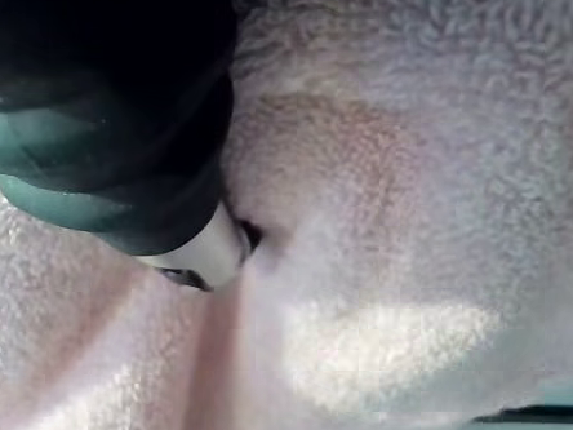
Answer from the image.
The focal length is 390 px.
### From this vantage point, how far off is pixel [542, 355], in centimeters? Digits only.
11.5

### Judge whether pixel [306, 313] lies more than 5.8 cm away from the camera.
yep

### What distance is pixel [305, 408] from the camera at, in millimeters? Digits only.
115

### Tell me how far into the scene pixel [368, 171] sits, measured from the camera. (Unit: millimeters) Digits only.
76

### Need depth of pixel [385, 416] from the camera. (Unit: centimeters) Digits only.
11.9

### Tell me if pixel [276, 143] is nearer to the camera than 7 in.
yep

